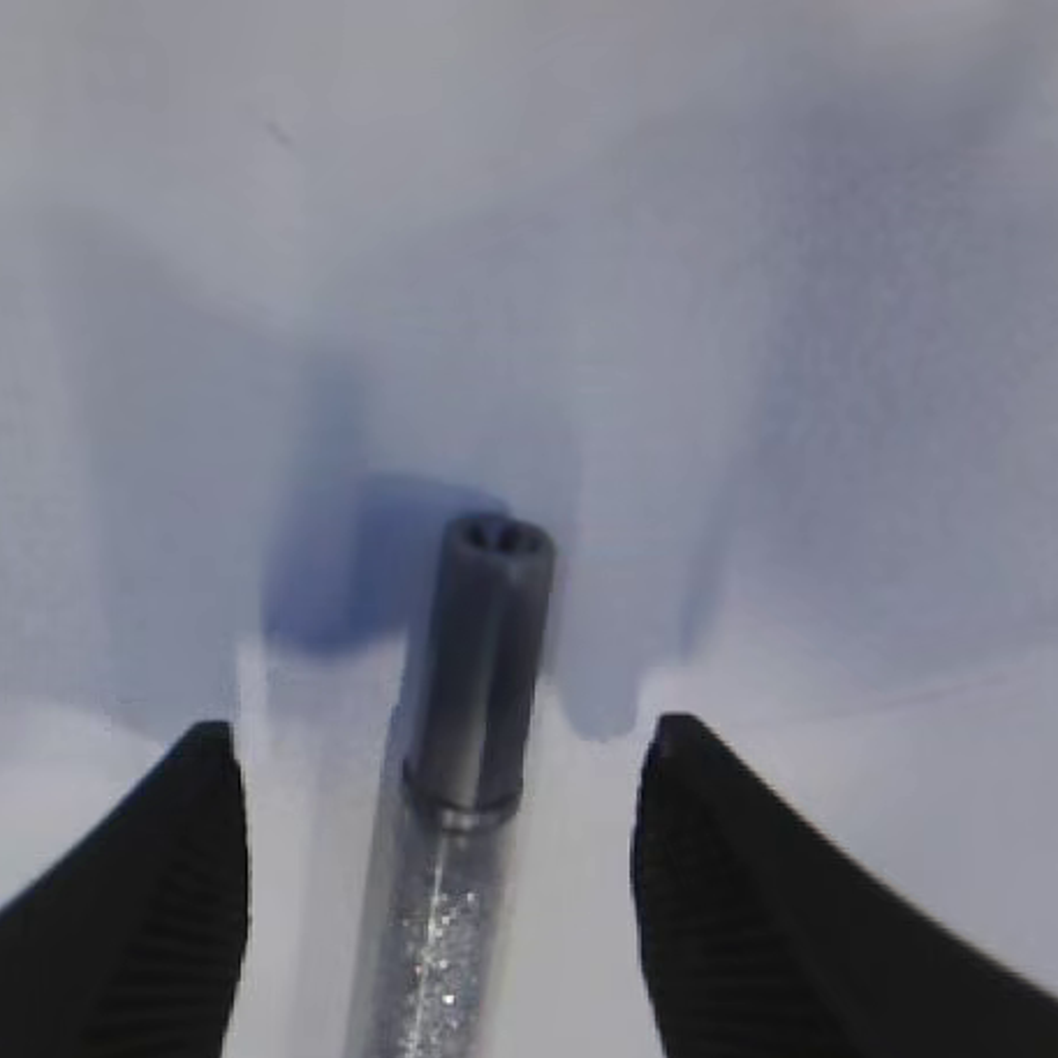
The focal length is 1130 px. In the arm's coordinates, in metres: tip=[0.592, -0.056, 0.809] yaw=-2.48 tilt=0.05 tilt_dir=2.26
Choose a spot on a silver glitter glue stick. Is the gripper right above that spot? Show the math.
Silver glitter glue stick: pixel (438, 862)
Going straight down, the gripper lands at: (436, 747)
Offset right in the picture: about 0.000 m
Offset up in the picture: about -0.015 m
Picture right, in the arm's axes = (cos(yaw), sin(yaw)) = (cos(-2.48), sin(-2.48)) = (-0.789, -0.614)
Picture up, in the arm's axes = (-sin(yaw), cos(yaw)) = (0.614, -0.789)
Move = offset right * picture right + offset up * picture up = 0.000 * (-0.789, -0.614) + (-0.015) * (0.614, -0.789) = (-0.009, 0.012) m
Goal = tip + move = (0.592, -0.056) + (-0.009, 0.012) = (0.583, -0.044) m
Distance to move = sqrt((-0.009)^2 + 0.012^2) = 0.015 m
Lined up (within 0.02 m)? 0.015 < 0.02, so yes
